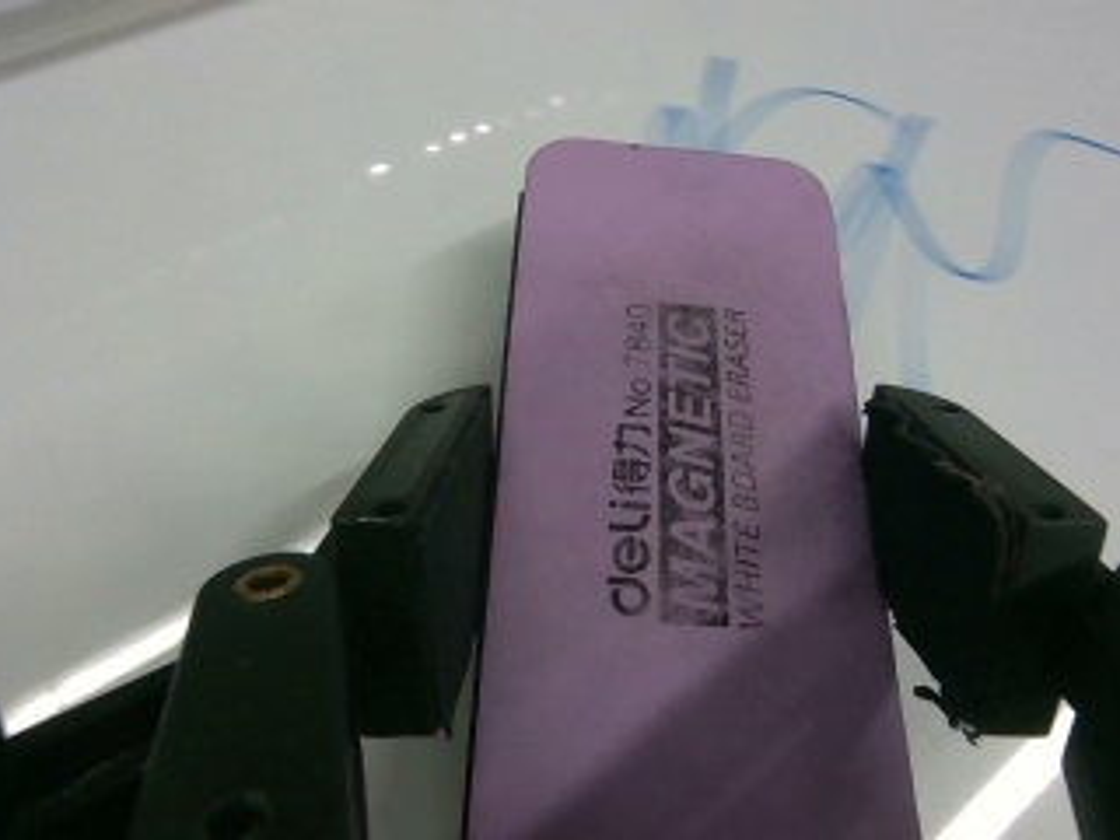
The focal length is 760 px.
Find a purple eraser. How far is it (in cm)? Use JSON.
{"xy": [687, 715], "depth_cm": 7.8}
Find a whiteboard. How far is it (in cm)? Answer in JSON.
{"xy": [190, 218], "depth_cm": 14.3}
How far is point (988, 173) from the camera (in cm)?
17.3
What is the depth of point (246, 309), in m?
0.14
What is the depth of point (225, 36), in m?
0.16
